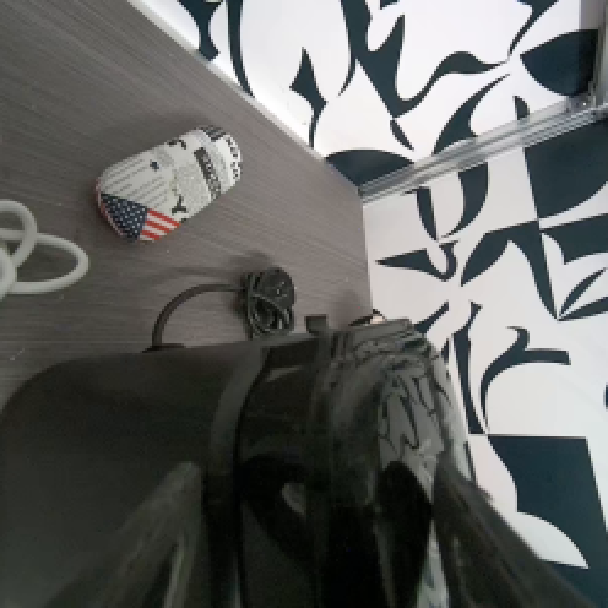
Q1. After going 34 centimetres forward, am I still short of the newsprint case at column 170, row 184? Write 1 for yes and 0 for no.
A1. 0

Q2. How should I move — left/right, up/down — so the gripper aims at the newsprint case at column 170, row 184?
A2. 11.4 centimetres left and 3.6 centimetres up.

